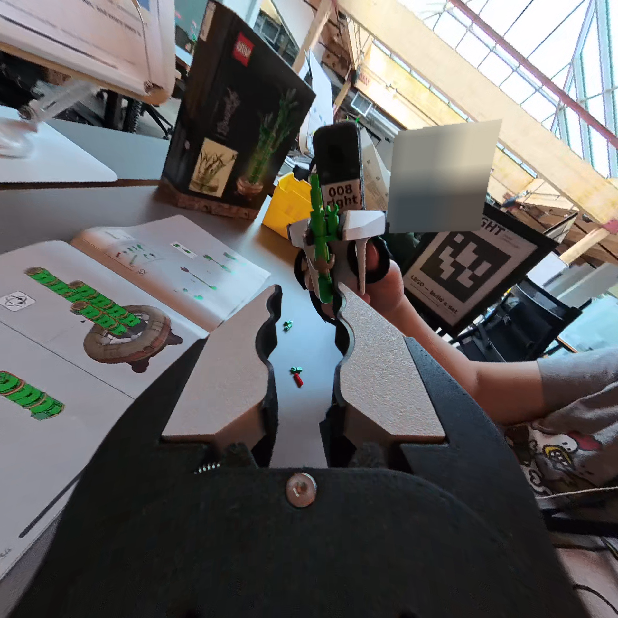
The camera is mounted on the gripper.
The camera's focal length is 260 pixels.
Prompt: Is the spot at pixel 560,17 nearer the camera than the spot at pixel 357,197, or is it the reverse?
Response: spot at pixel 357,197

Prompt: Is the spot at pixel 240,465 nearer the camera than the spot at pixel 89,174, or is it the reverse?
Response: spot at pixel 240,465

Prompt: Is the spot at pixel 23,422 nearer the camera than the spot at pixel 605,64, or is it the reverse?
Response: spot at pixel 23,422

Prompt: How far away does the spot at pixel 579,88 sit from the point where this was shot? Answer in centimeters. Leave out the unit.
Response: 479.8

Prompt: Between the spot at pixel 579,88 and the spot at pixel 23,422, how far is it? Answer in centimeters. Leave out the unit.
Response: 809.5

